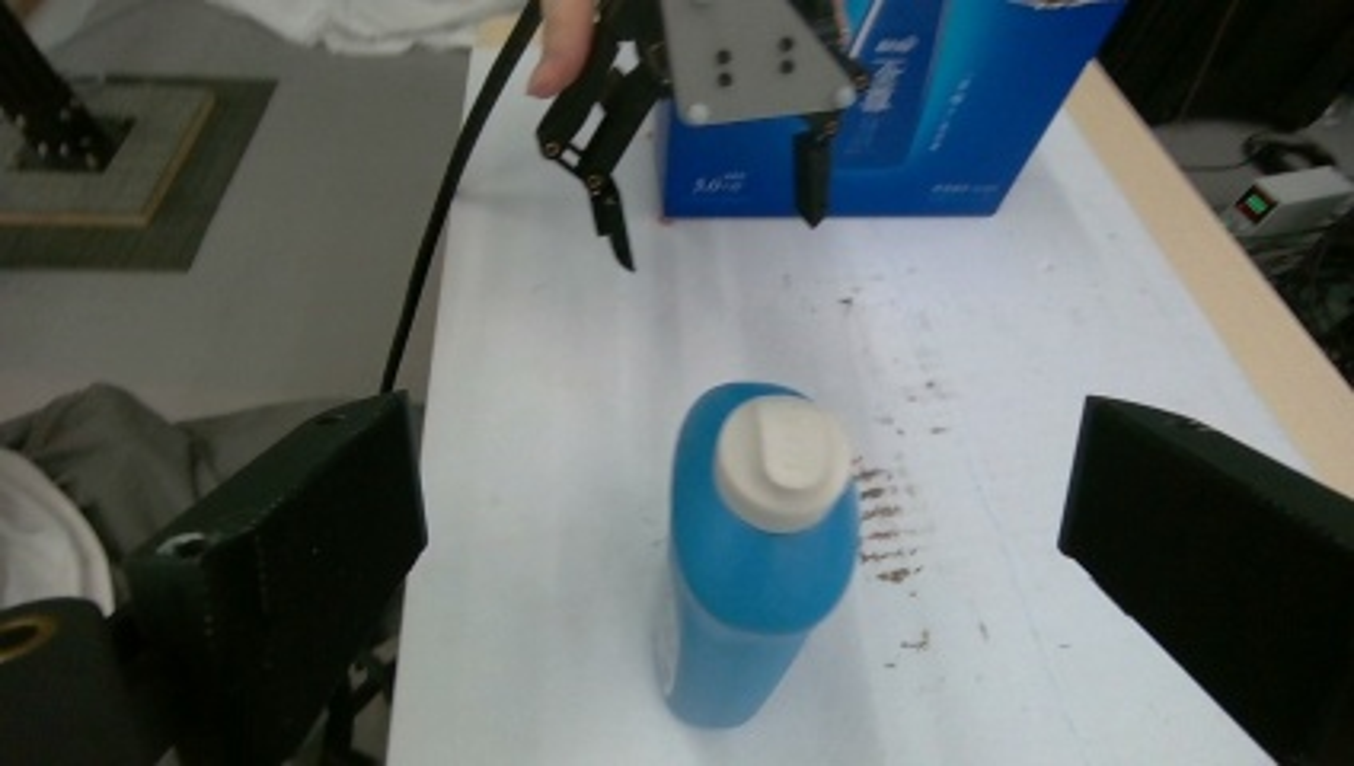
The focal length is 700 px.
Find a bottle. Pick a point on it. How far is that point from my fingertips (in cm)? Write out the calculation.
Where the fingertips would meet: pixel (730, 422), depth ≈ 11.2 cm
Bottle: pixel (752, 560), depth ≈ 17.2 cm
Forward = object depth − fingertip depth = 17.2 − 11.2 = 6.0 cm
Right of the fingertips ≈ 1.0 cm
Down from the fingertips ≈ 3.8 cm
Straight-line distance = √(forward² + right² + down²) = √(6.0² + 1.0² + 3.8²) = 7.2 cm
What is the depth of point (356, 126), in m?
1.496
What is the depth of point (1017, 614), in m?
0.341
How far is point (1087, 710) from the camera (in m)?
0.318
